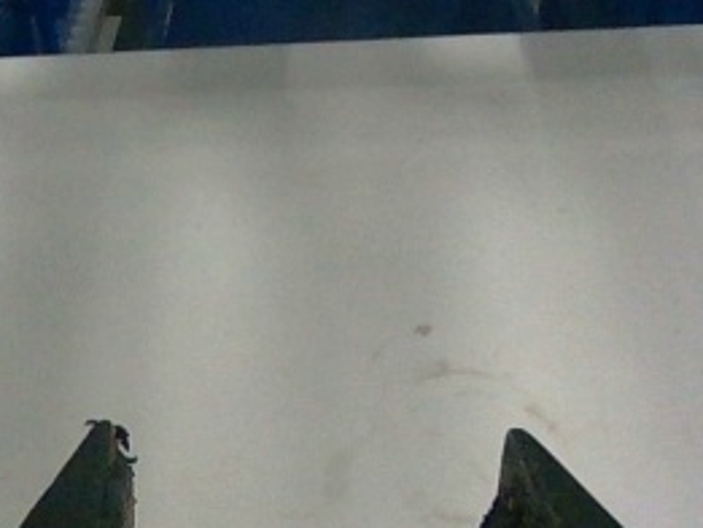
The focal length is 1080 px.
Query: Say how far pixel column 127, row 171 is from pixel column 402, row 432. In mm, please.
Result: Best guess: 172 millimetres.
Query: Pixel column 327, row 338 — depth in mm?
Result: 398 millimetres, roughly.
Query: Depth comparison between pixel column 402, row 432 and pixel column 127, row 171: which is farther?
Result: Pixel column 127, row 171 is more distant.
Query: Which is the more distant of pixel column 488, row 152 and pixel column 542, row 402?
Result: I'd go with pixel column 488, row 152.
